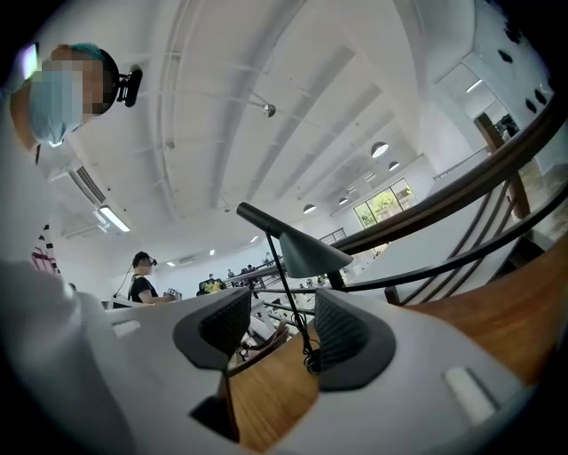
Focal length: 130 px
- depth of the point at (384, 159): 5.032 m
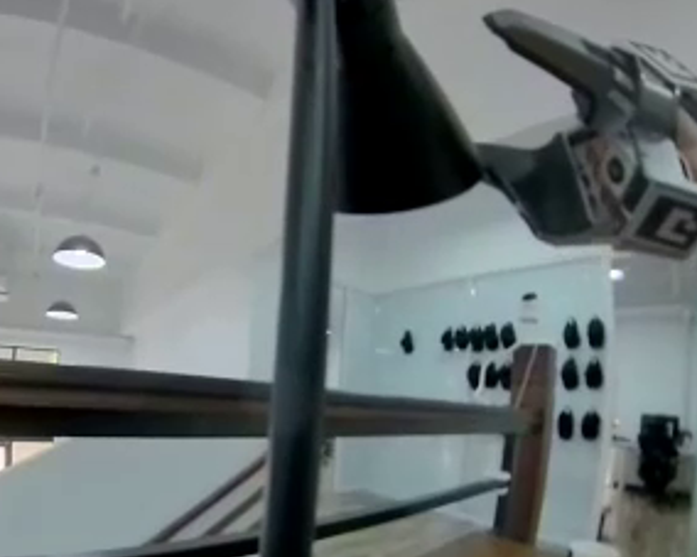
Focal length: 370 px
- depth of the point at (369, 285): 4.866 m
